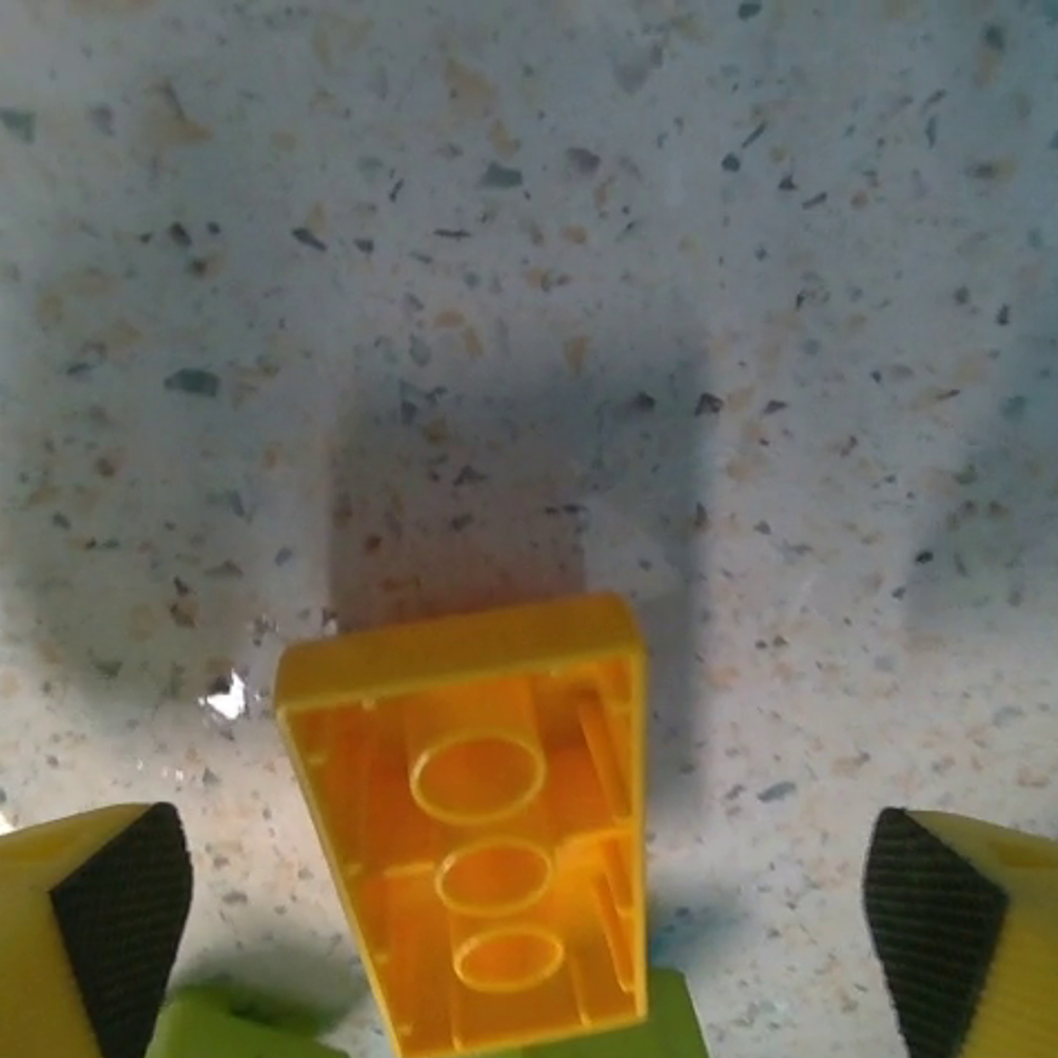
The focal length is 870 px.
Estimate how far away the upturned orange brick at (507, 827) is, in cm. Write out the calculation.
Actual size ~ 3.2 cm
Edge pixels: (327, 861), (643, 802)
Size in the image = sqrt((643 - 327)**2 + (861 - 802)**2) = 321 px
Distance = focal length * actual size / size in the image = 870 * 3.2 / 321 = 8.7 cm
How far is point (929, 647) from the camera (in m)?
0.111
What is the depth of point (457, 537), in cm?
9.2
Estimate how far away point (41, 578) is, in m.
0.088
